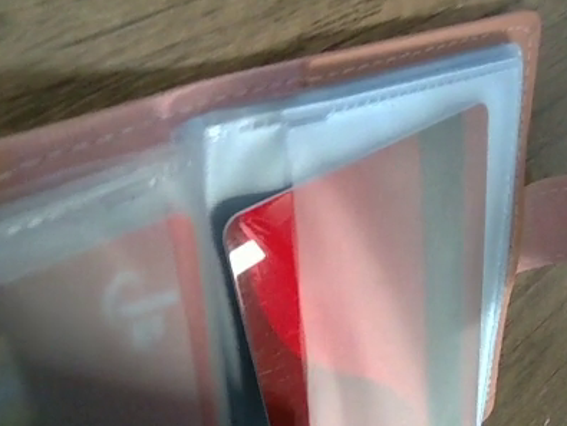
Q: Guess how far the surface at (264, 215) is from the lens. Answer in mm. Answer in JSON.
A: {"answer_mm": 75}
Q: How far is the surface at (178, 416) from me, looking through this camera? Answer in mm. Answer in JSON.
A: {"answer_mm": 74}
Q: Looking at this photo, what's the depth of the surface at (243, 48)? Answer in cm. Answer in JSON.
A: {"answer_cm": 7.7}
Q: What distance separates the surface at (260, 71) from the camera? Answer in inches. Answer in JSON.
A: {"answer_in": 3.1}
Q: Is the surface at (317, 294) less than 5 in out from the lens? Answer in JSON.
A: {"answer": true}
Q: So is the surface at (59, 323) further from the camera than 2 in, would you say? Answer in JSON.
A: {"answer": true}
